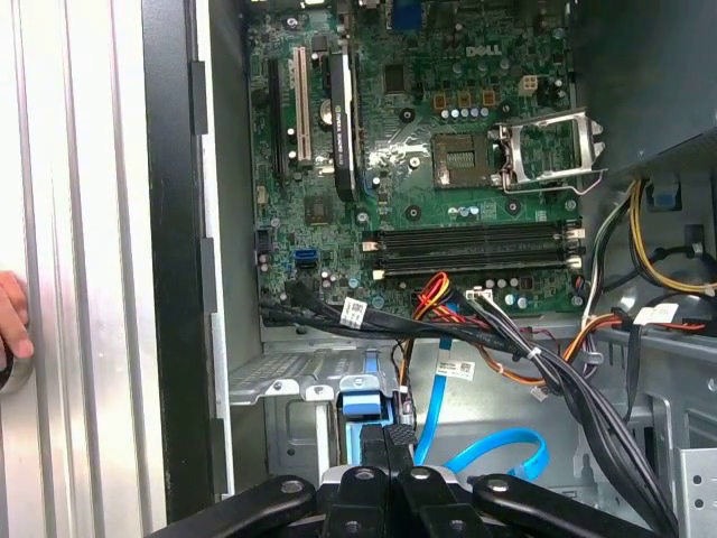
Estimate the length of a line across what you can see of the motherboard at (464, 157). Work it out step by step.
Real size ≈ 24.3 cm
Endpoints: (253, 157), (580, 157)
Apparent size = 580 − 253 = 327 px
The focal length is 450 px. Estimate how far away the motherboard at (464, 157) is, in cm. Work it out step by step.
Distance from the camera = focal length × real size / apparent size = 450 × 24.3 / 327 = 33.4 cm
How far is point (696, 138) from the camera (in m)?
0.225
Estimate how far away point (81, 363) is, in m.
0.361
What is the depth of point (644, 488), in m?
0.223
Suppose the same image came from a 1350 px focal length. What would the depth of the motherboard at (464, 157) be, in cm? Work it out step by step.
Distance from the camera = focal length × real size / apparent size = 1350 × 24.3 / 327 = 100.3 cm
